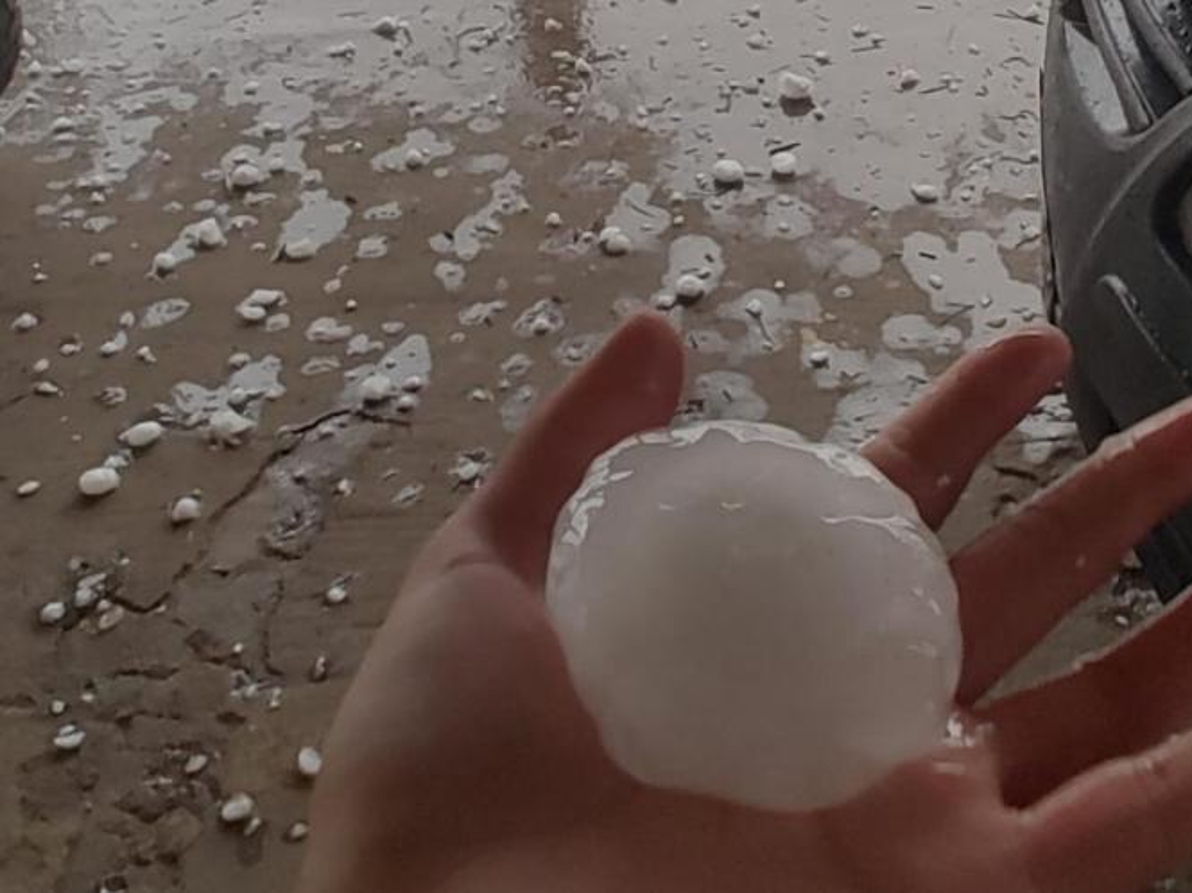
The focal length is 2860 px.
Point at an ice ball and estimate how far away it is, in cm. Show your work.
Pixel: (755, 617)
Edges: (569, 502), (945, 732)
Span in pixels = √((945 - 569)² + (732 - 502)²) = 441 px
Actual span ≈ 7.7 cm
Depth = focal length · actual span / span in pixels = 2860 · 7.7 / 441 = 49.9 cm
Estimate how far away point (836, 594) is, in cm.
50.0
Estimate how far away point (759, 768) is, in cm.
49.3
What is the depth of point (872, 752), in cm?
49.6
